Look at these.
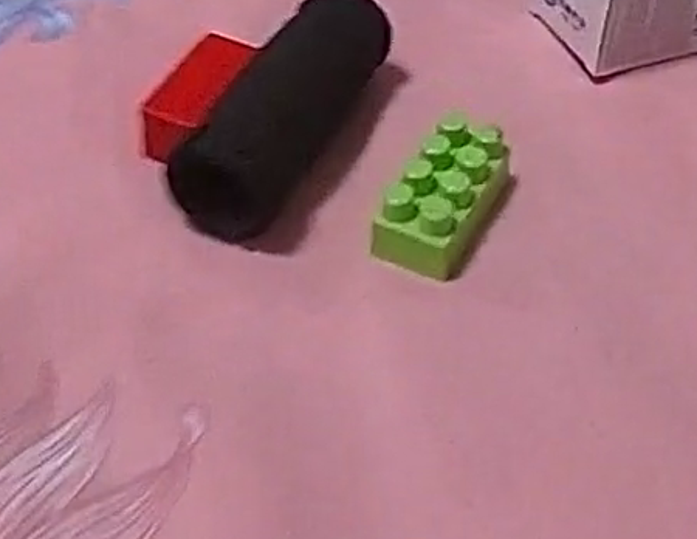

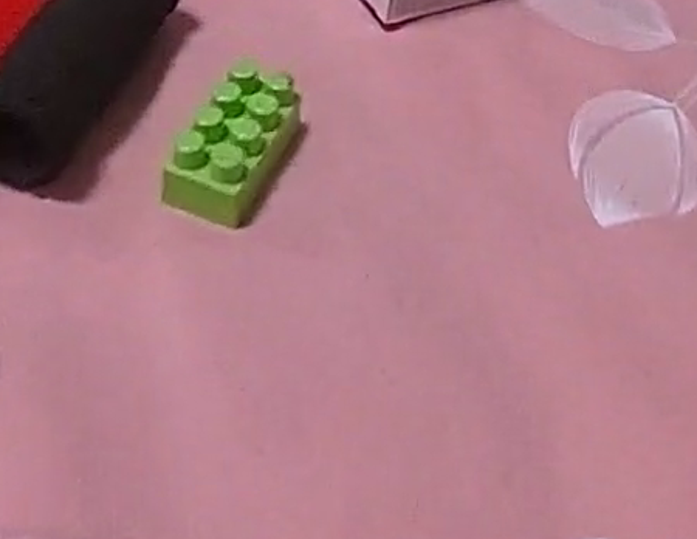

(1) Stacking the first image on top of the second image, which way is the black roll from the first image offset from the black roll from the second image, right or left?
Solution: right
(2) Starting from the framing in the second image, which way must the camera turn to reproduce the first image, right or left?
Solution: left
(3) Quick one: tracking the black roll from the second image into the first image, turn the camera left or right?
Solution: right
